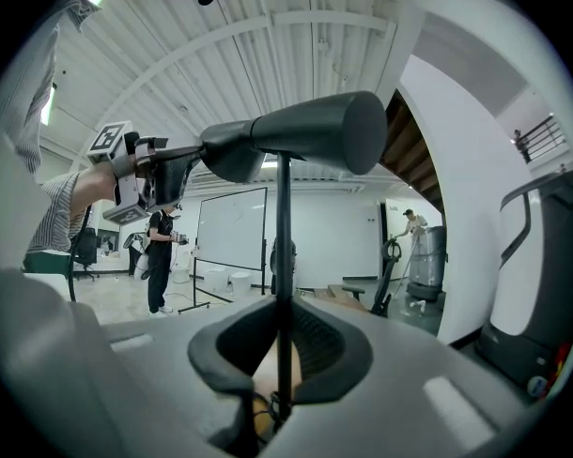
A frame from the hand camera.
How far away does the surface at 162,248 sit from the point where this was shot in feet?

Approx. 5.0 ft

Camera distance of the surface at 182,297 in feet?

Approx. 7.4 ft

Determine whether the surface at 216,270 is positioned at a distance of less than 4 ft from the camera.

No

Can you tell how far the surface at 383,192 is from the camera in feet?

Approx. 10.8 ft

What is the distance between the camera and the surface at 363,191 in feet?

Approx. 11.1 ft

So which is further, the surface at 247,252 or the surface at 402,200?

The surface at 402,200

